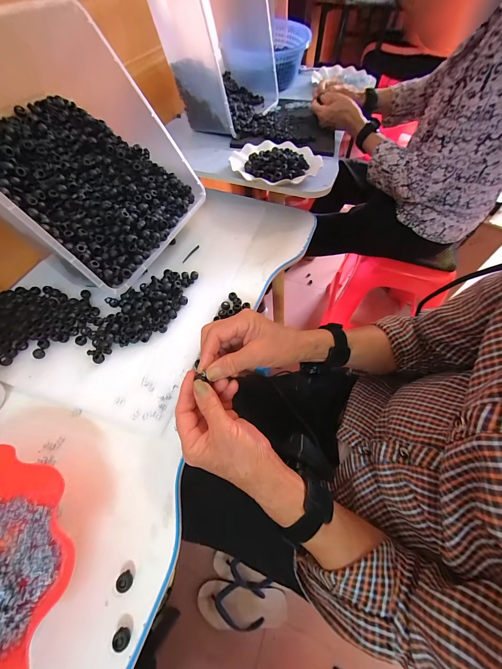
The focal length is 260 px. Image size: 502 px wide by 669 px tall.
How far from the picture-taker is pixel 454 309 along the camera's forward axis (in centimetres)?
31.3

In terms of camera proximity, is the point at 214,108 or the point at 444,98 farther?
the point at 214,108

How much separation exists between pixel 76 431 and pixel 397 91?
3.476 feet

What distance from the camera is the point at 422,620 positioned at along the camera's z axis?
0.219 m

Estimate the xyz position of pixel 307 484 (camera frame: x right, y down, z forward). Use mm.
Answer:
(61, 163, 284)

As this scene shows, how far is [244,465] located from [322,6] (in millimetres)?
1876

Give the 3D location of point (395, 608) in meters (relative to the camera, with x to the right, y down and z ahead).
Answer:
(0.132, 0.251, 0.239)

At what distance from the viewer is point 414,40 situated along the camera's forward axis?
1307mm

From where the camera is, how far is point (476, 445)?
7.05 inches

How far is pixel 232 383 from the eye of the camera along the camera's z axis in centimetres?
30.1

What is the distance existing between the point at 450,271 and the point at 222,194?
26.12 inches

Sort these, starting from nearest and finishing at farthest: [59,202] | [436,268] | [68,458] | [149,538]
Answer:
[149,538], [68,458], [59,202], [436,268]

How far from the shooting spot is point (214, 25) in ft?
2.559

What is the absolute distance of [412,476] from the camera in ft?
0.895

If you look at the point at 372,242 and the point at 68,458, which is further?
the point at 372,242

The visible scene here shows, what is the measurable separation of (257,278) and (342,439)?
31.5 cm

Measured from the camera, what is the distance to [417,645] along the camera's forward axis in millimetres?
224

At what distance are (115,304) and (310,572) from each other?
0.461 meters

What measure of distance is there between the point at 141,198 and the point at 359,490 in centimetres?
56.8

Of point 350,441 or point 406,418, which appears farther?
point 350,441

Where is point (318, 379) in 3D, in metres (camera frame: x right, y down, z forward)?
(0.095, 0.064, 0.370)

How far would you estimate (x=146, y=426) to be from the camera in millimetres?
344

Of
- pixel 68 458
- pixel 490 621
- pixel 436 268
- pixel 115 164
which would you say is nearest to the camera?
pixel 490 621
